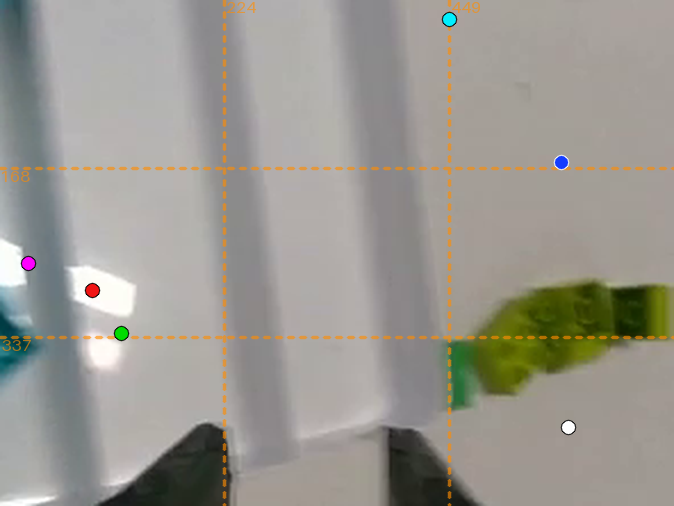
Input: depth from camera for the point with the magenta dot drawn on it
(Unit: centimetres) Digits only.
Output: 33.1
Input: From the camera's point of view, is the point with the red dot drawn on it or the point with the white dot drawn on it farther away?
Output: point with the white dot drawn on it
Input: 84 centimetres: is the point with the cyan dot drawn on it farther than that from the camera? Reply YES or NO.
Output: NO
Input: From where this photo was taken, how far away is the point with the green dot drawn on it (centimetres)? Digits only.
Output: 34.9
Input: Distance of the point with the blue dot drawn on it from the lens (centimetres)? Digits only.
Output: 51.2
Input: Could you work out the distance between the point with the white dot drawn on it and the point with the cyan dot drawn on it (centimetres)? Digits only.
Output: 23.0
